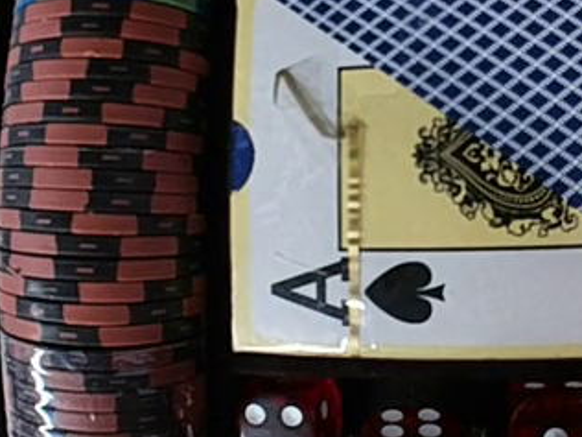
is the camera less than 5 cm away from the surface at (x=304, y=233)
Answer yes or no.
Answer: no
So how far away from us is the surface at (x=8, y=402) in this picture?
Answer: 10.3 cm
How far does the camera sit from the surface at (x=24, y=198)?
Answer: 9.6 cm
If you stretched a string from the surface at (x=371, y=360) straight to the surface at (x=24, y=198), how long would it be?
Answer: 6.1 cm
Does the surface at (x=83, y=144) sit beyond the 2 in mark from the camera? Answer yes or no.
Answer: yes
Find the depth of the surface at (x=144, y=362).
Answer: 9.9 cm
